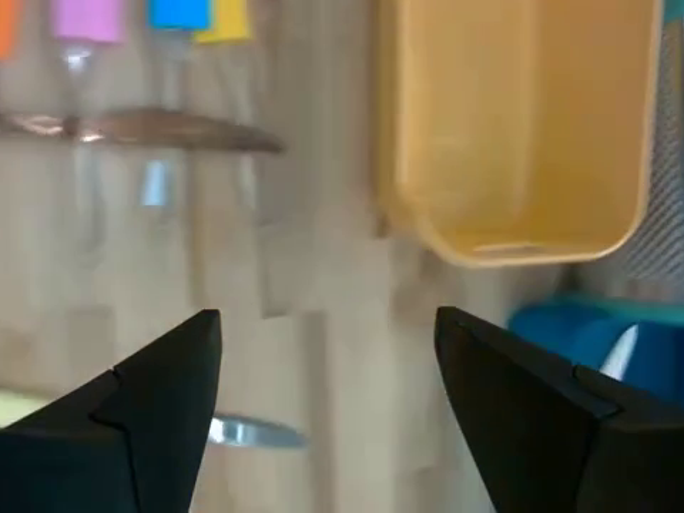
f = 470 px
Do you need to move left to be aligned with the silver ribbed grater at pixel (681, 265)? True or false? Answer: false
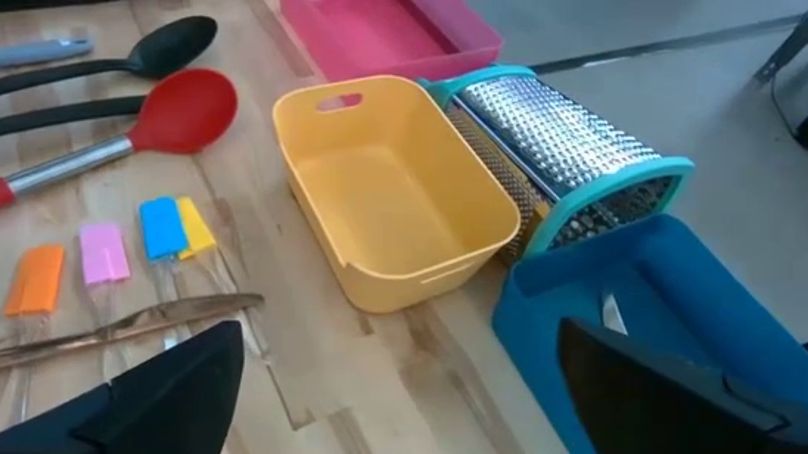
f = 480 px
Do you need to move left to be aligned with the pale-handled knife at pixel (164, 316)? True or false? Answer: true
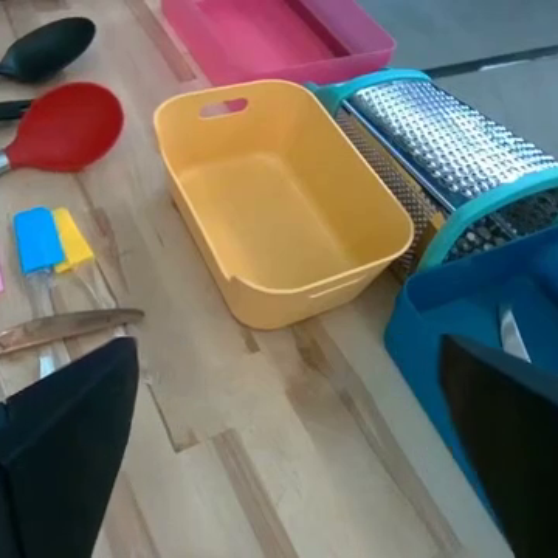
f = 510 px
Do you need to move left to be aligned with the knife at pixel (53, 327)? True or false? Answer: true
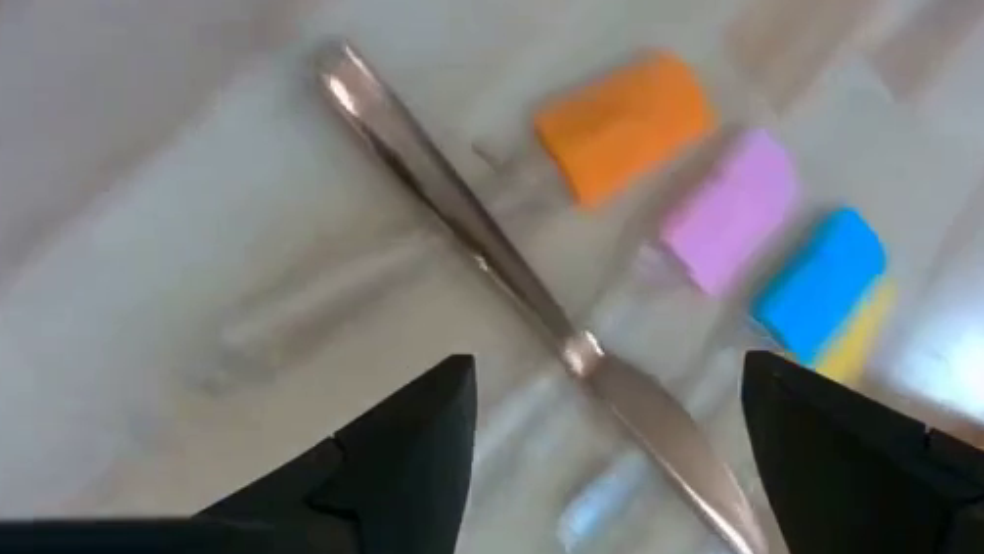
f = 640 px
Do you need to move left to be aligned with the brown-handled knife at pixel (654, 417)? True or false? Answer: false
